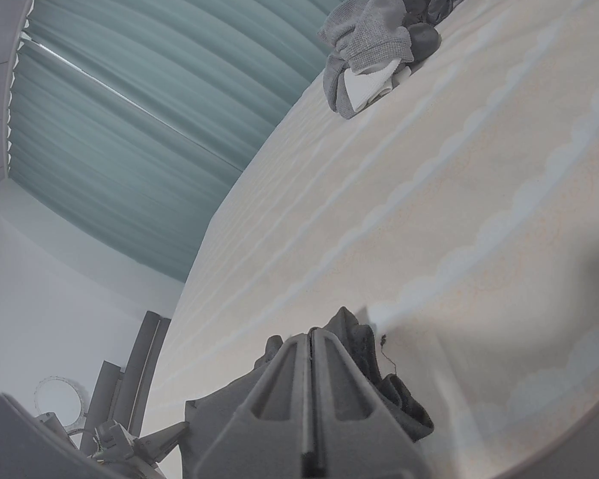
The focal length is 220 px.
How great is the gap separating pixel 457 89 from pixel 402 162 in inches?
3.61

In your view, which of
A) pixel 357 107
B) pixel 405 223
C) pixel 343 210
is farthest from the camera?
pixel 357 107

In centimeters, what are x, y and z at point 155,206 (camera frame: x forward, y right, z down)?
(173.5, -126.8, -26.9)

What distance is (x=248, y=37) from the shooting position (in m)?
1.003

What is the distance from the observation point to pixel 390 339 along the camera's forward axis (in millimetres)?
121

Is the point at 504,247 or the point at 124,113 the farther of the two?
the point at 124,113

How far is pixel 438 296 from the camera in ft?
0.357

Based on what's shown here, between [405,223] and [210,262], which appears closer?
[405,223]

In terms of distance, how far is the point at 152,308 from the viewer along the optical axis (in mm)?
2031

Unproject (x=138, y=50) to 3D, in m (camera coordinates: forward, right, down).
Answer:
(0.939, -1.069, -1.200)

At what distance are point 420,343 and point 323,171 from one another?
0.835 ft

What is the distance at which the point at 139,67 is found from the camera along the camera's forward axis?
1.015 m

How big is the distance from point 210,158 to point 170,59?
0.739 meters

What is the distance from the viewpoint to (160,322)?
2018 millimetres

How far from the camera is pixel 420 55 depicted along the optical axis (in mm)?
206

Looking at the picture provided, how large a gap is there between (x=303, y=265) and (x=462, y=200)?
6.46 inches

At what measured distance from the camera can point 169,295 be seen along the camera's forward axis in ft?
7.345

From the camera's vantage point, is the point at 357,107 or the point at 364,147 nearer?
the point at 364,147

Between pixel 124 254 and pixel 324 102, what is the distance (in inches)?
102.35

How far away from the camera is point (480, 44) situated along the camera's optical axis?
133mm

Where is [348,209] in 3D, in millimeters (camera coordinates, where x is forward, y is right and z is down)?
(216, 49, -30)

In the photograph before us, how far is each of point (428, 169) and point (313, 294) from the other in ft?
0.470

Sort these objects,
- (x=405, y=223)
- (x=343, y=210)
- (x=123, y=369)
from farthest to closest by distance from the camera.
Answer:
1. (x=123, y=369)
2. (x=343, y=210)
3. (x=405, y=223)
